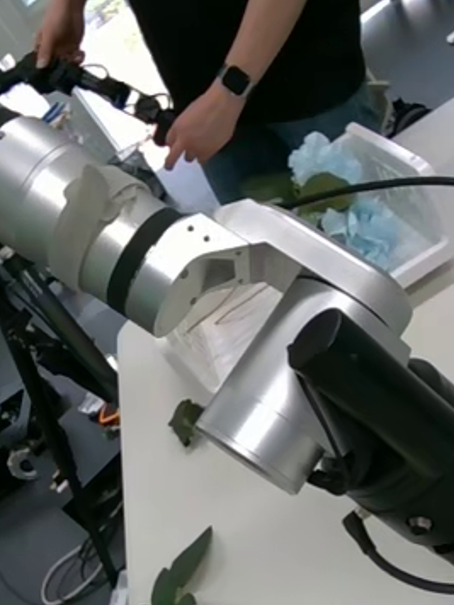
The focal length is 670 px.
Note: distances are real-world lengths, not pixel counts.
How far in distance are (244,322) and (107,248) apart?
562mm

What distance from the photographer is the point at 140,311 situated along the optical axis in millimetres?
376

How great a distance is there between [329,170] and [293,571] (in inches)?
18.91

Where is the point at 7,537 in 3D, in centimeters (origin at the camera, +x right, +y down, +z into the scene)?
(-78.1, 83.7, 228.9)

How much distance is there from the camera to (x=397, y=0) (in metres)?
4.156

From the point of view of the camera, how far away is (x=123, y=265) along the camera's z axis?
14.63 inches

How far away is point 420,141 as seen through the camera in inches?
41.96

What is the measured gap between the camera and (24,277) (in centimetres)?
119.7

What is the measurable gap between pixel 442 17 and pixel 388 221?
3141mm

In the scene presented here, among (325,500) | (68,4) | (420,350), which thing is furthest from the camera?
(68,4)

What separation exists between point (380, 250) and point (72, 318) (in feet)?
2.122

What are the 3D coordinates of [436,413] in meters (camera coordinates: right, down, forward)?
(0.098, 0.053, 0.311)

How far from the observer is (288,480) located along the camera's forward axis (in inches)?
12.43

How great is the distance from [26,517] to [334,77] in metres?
1.886

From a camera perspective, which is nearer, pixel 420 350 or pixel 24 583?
pixel 420 350

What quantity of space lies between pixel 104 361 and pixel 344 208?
604 mm

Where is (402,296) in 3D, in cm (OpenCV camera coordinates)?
(8.8, -0.2, 33.9)

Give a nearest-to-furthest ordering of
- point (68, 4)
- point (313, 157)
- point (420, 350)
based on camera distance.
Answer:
1. point (420, 350)
2. point (313, 157)
3. point (68, 4)

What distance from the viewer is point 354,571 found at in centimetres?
53.1

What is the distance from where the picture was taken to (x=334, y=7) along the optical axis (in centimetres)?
103.4

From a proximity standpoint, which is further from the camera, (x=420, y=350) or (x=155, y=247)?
(x=420, y=350)

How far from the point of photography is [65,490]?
2274 millimetres

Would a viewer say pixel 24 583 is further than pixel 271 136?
Yes
